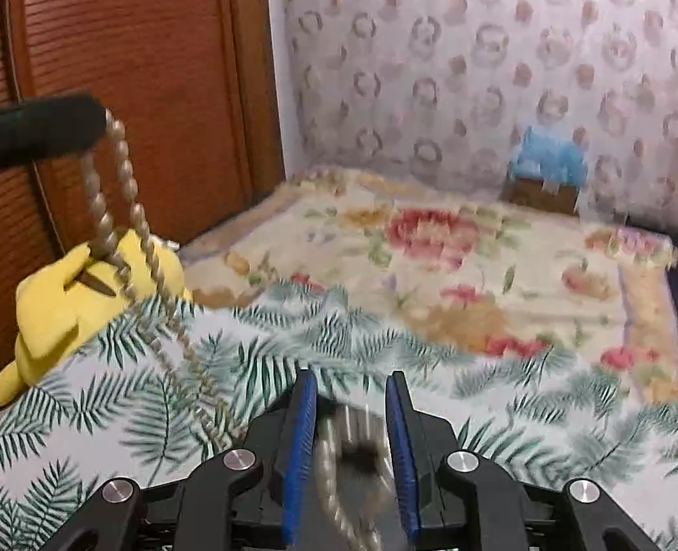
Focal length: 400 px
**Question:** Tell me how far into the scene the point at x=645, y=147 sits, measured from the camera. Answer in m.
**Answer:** About 1.404m

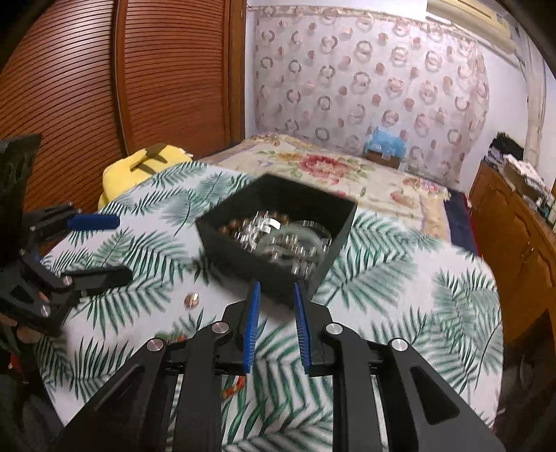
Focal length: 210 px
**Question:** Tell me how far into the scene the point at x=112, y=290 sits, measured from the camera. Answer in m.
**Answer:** About 0.194m

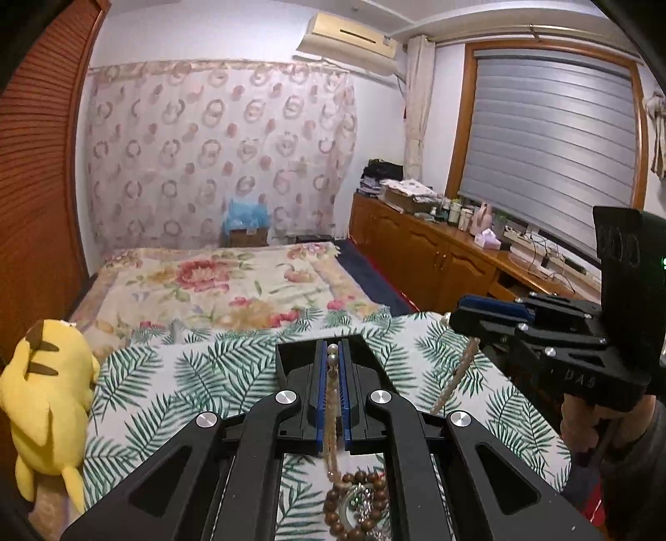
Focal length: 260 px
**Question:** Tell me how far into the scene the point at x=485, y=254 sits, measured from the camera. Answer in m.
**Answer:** About 1.237m

